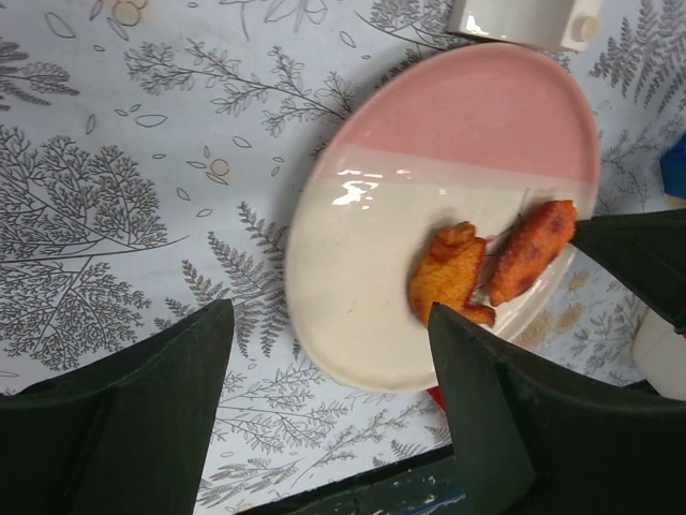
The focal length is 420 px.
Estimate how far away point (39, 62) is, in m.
0.140
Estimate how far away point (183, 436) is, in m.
0.105
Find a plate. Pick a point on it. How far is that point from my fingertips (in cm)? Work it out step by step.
Where the fingertips would meet: pixel (330, 312), depth ≈ 14.9 cm
Plate: pixel (482, 133), depth ≈ 22.1 cm
Ahead = object depth - fingertip depth = 22.1 - 14.9 = 7.2 cm
Right of the fingertips ≈ 8.0 cm
Down from the fingertips ≈ -8.5 cm
Distance = sqrt(ahead^2 + right^2 + down^2) = sqrt(7.2^2 + 8.0^2 + (-8.5)^2) = 13.7 cm
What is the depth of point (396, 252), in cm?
23.2
